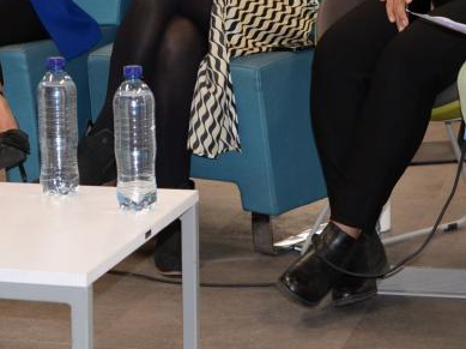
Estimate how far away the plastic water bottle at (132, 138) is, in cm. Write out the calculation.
Edge pixels: (132, 65), (137, 211)
Actual size ~ 24.7 cm
Size in the image = sqrt((137 - 132)**2 + (211 - 65)**2) = 146 px
Focal length ~ 1410 px
Depth = focal length * actual size / size in the image = 1410 * 24.7 / 146 = 238.5 cm
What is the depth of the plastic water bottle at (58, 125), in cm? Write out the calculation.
Edge pixels: (57, 56), (59, 195)
Actual size ~ 24.1 cm
Size in the image = sqrt((59 - 57)**2 + (195 - 56)**2) = 139 px
Depth = focal length * actual size / size in the image = 1410 * 24.1 / 139 = 244.5 cm
